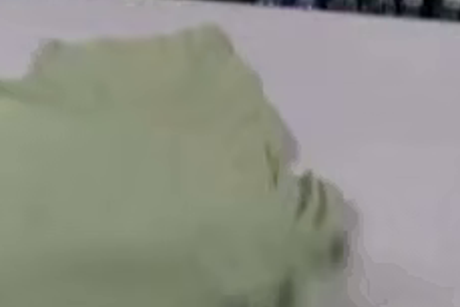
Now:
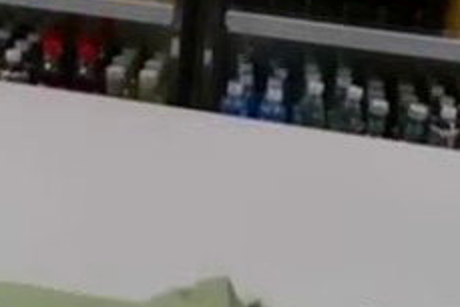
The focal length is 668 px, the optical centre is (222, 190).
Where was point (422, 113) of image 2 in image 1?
[458, 2]
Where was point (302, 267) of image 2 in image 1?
[312, 133]
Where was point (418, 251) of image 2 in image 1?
[422, 116]
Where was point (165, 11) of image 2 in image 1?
out of view
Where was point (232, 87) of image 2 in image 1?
out of view
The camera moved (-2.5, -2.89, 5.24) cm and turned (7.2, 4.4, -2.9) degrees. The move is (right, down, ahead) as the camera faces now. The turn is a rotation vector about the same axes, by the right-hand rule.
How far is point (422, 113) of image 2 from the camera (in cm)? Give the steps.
In image 1: (458, 2)
Lens distortion: small
Without the rotation = (458, 2) rotated by (-7.2, -4.4, 2.9) degrees = (403, 103)
Parallax in x = 403 - 422 = -19 px
Pixels from centre = 403 - 222 = 181 px
Depth = (focal length * move right - pixels from centre * move ahead) / parallax = (668 * (-2.5) - 181 * 5.24) / (-19) = (-1670 - 948.44) / (-19) = -2618.44 / (-19) = 137.8 cm
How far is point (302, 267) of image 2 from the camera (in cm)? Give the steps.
In image 1: (312, 133)
Lens distortion: small
Without the rotation = (312, 133) rotated by (-7.2, -4.4, 2.9) degrees = (261, 220)
Parallax in y = 220 - 267 = -47 px
Pixels from centre = 220 - 190 = 30 px
Depth = (focal length * move down - pixels from centre * move ahead) / parallax = (668 * (-2.89) - 30 * 5.24) / (-47) = (-1930.52 - 157.2) / (-47) = -2087.72 / (-47) = 44.4 cm
